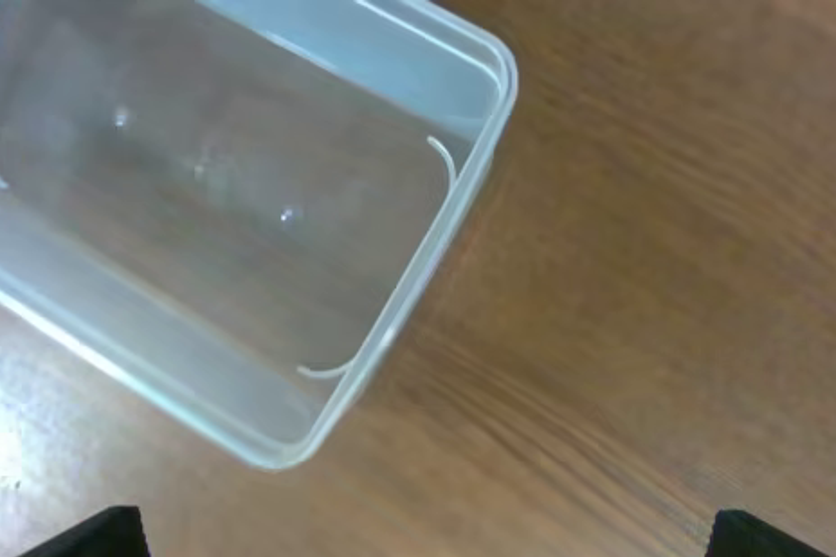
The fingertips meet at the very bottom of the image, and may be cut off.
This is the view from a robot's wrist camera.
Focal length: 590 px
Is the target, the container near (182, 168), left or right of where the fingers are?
left

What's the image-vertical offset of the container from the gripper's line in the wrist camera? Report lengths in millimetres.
12 up

